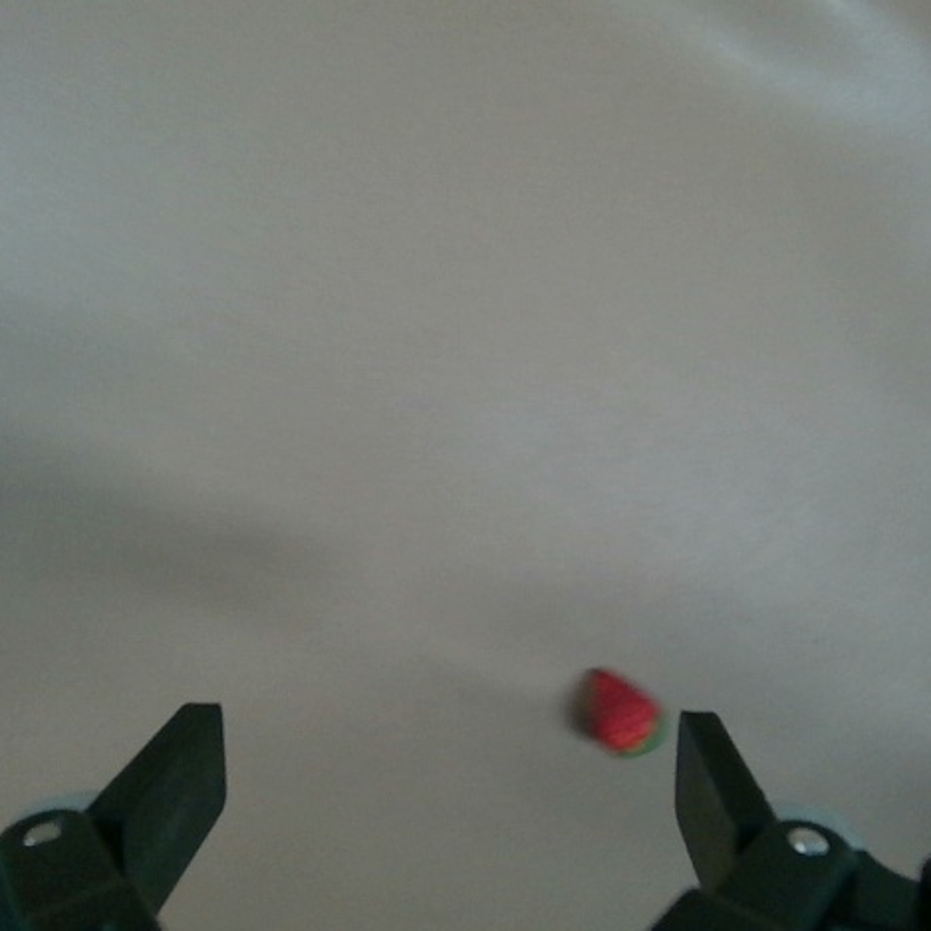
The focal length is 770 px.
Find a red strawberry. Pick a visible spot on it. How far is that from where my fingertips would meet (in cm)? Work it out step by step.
Where the fingertips would meet: at (452, 754), depth: about 16.4 cm
Red strawberry: at (624, 717), depth: about 32.9 cm
Ahead = object depth - fingertip depth = 32.9 - 16.4 = 16.5 cm
Right of the fingertips: about 6.3 cm
Down from the fingertips: about 4.7 cm
Distance = sqrt(ahead^2 + right^2 + down^2) = sqrt(16.5^2 + 6.3^2 + 4.7^2) = 18.3 cm
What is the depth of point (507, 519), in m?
0.334
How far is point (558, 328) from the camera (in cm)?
33.4
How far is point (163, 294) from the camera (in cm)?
30.1
